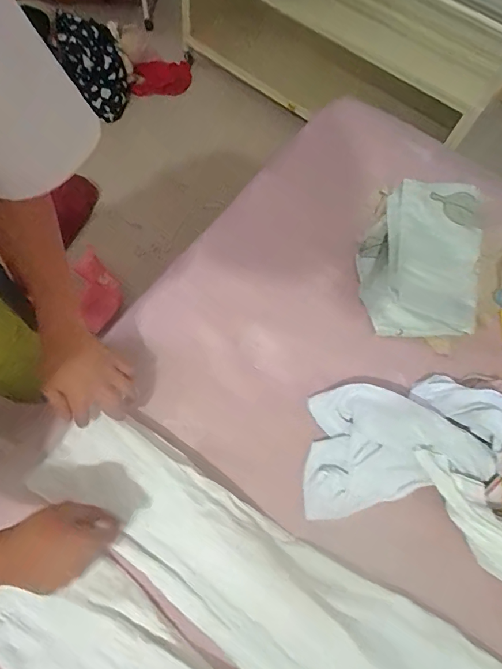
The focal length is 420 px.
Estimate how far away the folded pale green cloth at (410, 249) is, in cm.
71.9
